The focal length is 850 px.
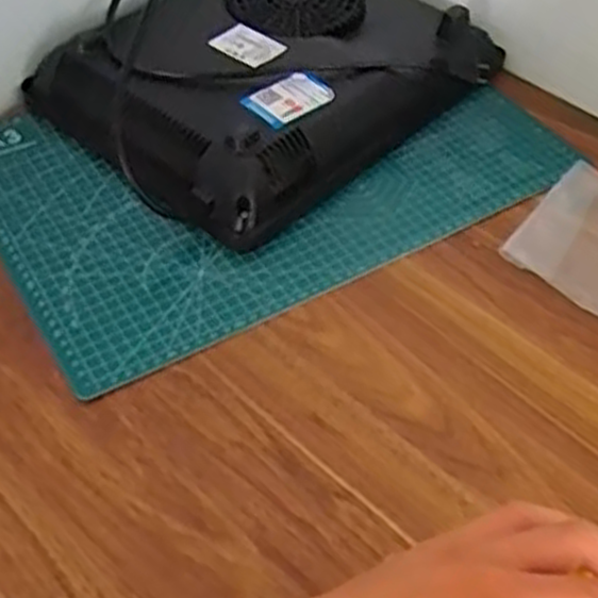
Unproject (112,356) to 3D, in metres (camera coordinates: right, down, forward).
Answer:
(-0.120, 0.037, 0.553)

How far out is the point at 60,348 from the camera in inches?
21.79

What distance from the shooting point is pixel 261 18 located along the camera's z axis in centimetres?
74.8

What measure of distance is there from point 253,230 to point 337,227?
0.207 feet

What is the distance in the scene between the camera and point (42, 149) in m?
0.685

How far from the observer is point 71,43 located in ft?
2.310

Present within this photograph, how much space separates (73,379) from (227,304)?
0.112 metres

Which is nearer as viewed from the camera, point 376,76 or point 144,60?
point 376,76

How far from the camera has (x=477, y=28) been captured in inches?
30.35

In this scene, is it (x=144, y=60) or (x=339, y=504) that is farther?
(x=144, y=60)

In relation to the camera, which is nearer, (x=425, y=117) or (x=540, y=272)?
(x=540, y=272)

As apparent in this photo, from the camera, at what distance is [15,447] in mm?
507

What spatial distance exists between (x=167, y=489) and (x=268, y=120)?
0.287 meters

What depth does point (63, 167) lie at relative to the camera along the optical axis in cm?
67.0

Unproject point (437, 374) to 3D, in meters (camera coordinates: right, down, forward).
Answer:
(0.090, 0.049, 0.547)

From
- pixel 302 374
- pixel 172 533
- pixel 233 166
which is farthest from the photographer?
pixel 233 166

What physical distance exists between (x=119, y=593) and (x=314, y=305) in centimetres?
22.5

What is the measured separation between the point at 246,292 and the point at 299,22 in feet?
0.950

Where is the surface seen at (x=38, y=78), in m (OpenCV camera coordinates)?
(-0.218, -0.186, 0.719)

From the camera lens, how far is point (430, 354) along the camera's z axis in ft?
1.831

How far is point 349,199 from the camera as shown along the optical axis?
65.4 cm

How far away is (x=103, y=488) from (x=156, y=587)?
6.7 cm

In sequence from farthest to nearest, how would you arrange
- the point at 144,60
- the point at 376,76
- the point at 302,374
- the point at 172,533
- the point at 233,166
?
1. the point at 144,60
2. the point at 376,76
3. the point at 233,166
4. the point at 302,374
5. the point at 172,533
